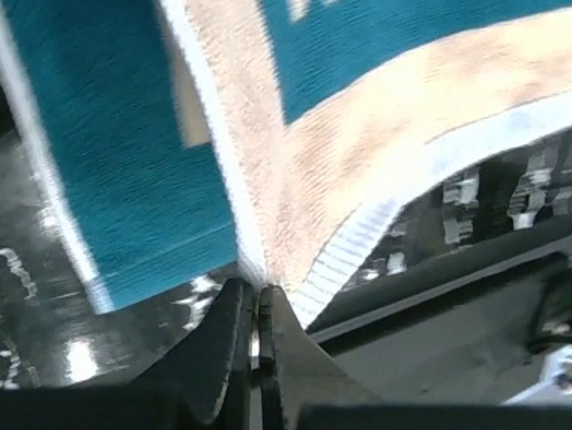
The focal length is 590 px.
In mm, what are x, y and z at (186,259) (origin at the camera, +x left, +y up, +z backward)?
(39, -18, -230)

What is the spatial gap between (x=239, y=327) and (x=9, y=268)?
0.123 m

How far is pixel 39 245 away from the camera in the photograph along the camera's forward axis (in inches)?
7.83

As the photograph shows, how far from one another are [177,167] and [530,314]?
310mm

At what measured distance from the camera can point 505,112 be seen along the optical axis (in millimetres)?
246

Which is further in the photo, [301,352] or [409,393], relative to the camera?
[409,393]

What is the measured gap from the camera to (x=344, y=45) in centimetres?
19.8

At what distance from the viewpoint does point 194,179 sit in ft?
0.711

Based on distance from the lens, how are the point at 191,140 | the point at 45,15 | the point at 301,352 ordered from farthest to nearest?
1. the point at 191,140
2. the point at 45,15
3. the point at 301,352

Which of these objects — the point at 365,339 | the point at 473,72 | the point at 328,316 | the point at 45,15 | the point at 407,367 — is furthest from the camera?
the point at 407,367

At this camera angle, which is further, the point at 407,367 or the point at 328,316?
the point at 407,367

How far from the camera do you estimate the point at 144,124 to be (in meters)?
0.199

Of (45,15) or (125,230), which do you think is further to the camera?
(125,230)

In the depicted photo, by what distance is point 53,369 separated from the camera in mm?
222

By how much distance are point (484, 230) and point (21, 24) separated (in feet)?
0.890

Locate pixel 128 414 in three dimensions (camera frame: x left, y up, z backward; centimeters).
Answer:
(0.9, -1.1, -3.3)

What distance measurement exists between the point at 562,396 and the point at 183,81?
469 mm

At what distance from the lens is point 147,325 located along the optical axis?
0.785ft

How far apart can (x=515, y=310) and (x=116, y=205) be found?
0.992ft

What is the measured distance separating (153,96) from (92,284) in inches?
2.92

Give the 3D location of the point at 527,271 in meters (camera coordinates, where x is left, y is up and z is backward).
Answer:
(-0.162, -0.038, -0.396)

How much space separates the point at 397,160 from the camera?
22.5 cm

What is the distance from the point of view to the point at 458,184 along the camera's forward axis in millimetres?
314
